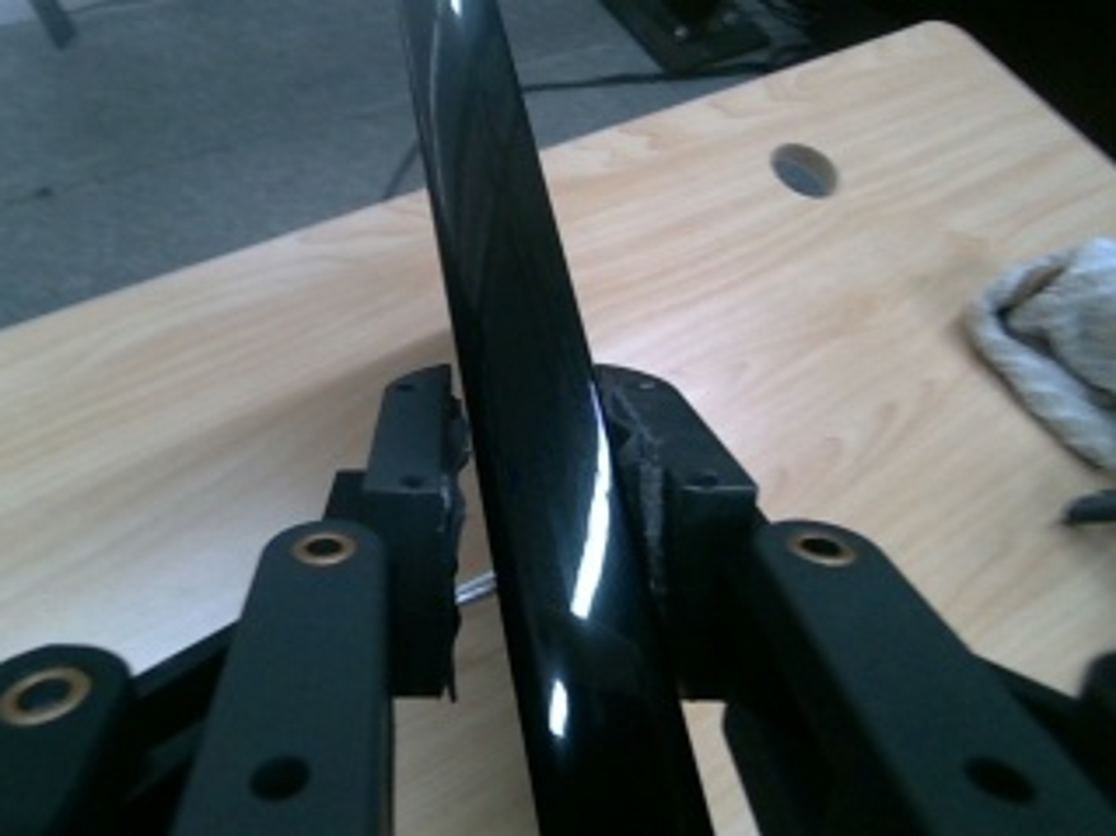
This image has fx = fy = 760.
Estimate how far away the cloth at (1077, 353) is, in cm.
43.6
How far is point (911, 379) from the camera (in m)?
0.450
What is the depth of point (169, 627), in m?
0.327
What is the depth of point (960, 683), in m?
0.056
